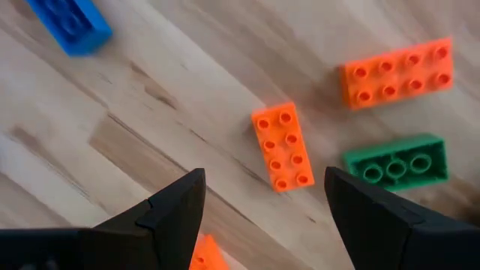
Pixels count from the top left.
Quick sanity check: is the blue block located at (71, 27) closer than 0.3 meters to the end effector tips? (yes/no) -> Yes
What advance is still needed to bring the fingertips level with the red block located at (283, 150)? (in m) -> Around 0.067 meters to go.
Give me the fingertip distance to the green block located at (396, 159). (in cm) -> roughly 11.2 centimeters
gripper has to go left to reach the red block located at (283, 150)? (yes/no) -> No
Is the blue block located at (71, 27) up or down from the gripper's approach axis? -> Move up.
